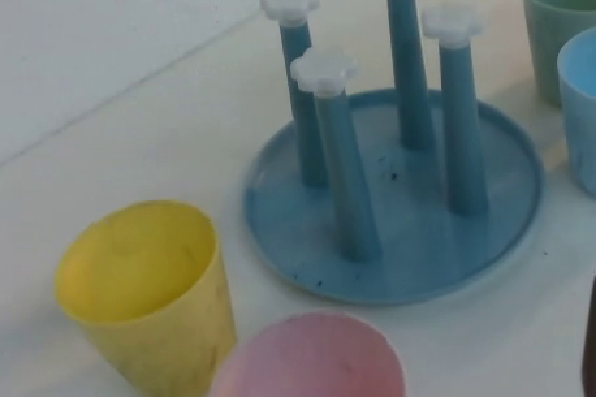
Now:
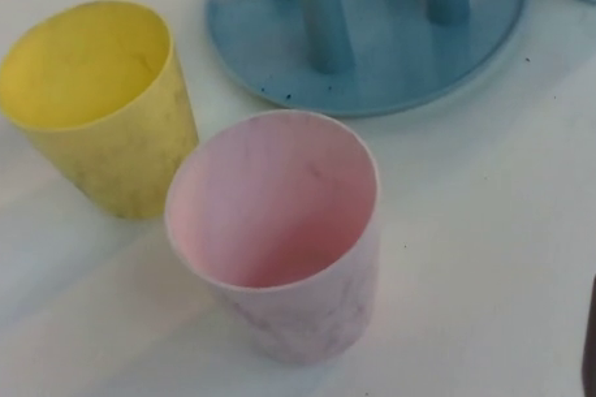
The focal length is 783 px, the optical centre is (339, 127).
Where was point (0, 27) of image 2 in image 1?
[54, 210]
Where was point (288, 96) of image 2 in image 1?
[319, 283]
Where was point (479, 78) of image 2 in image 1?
[499, 270]
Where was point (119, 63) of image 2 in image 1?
[166, 254]
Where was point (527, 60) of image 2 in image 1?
[544, 254]
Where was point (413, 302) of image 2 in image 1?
out of view
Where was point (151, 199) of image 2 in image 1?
[189, 387]
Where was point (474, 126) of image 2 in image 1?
[495, 319]
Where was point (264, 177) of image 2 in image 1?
[298, 372]
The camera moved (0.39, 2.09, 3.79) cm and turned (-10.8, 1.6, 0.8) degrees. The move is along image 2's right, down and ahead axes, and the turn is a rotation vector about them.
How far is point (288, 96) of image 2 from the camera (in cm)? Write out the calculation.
Match in image 1: (319, 283)
Lens distortion: small
With the camera's turn undone = (319, 283) rotated by (10.8, -1.6, -0.8) degrees = (299, 134)
Disparity in y = 134 - 96 = 38 px
Pixels from centre = 134 - 127 = 7 px
Depth = (focal length · move down - pixels from centre · move ahead) / disparity = (783 · 2.09 - 7 · 3.79) / 38 = (1636.47 - 26.53) / 38 = 1609.94 / 38 = 42.4 cm
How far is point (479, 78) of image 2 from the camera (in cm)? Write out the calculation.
Match in image 1: (499, 270)
Lens distortion: small
With the camera's turn undone = (499, 270) rotated by (10.8, -1.6, -0.8) degrees = (475, 118)
Disparity in y = 118 - 78 = 40 px
Pixels from centre = 118 - 127 = -9 px
Depth = (focal length · move down - pixels from centre · move ahead) / disparity = (783 · 2.09 - (-9) · 3.79) / 40 = (1636.47 - (-34.11)) / 40 = 1670.58 / 40 = 41.8 cm
